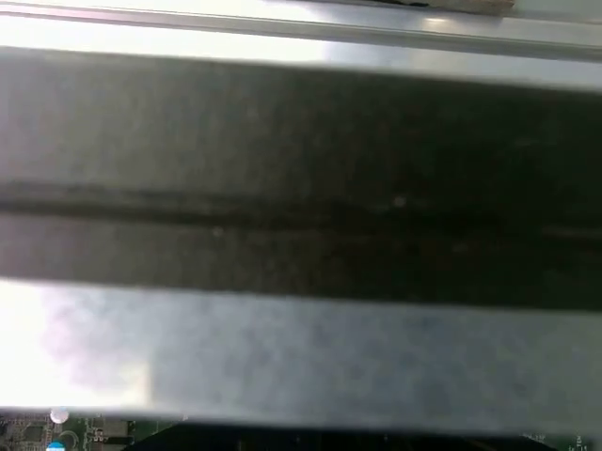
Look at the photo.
1. Let me know the depth of the spot at pixel (293, 19). (Unit: cm) Digits only.
20.2
2. What's the depth of the spot at pixel (229, 37) in this frame? (Unit: cm) Digits only.
20.1
3. How far into the scene is the spot at pixel (142, 20), counting from the camera? (Unit: cm) Digits only.
19.9
4. How far is the spot at pixel (553, 45) from me, looking through this camera? (Unit: cm) Digits only.
20.6
